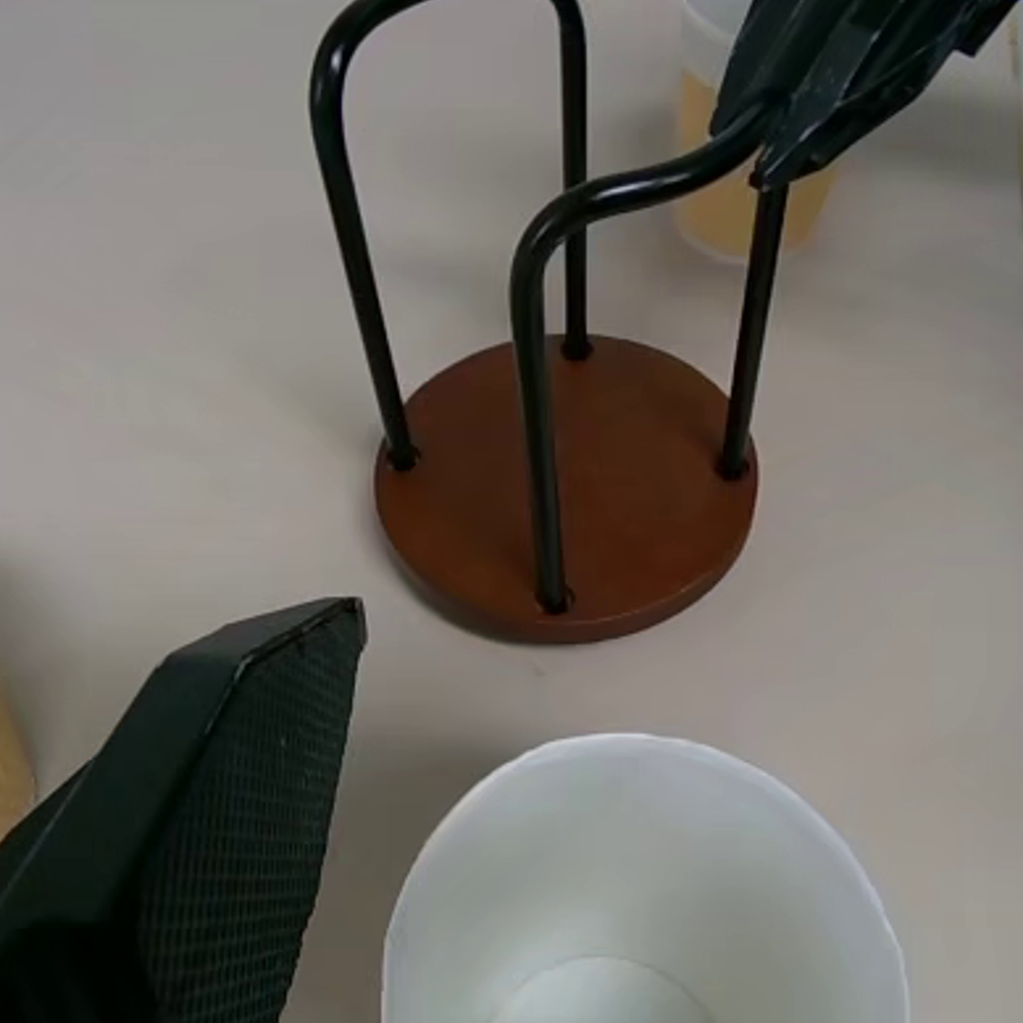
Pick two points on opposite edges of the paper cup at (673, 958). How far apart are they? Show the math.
True span: about 7.2 cm
Edge pixels: (385, 958), (900, 958)
Span in pixels = 900 - 385 = 515 px
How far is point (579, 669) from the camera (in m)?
0.270
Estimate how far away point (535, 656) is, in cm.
27.0
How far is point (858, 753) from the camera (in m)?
0.262
